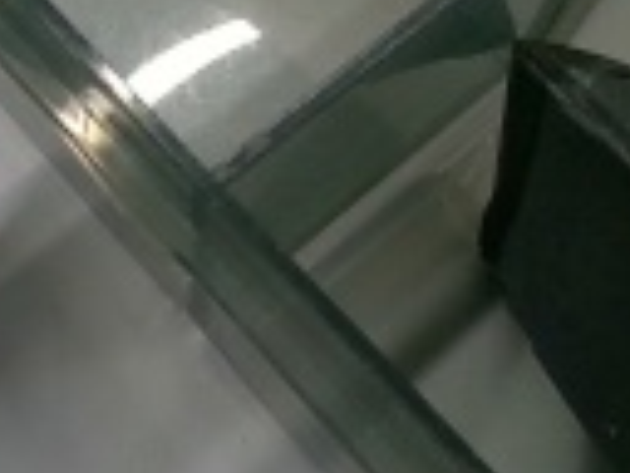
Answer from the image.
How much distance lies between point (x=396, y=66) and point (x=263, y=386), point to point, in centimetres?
approx 3.8 cm

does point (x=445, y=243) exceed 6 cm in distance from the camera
Yes.

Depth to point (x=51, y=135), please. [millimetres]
Roughly 107 mm.

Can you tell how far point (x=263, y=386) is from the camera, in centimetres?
It's about 10.3 cm away.

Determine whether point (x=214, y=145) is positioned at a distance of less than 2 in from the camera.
No.

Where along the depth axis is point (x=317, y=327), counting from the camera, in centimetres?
Estimated at 6.6 cm.

